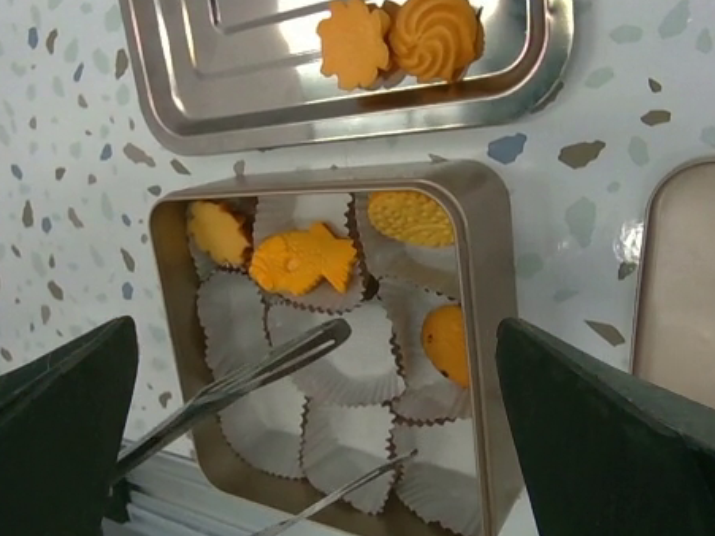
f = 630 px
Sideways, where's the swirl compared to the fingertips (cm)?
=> right by 5.2
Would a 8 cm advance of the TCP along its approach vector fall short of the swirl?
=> yes
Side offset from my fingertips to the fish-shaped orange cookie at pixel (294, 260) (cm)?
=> left by 1.4
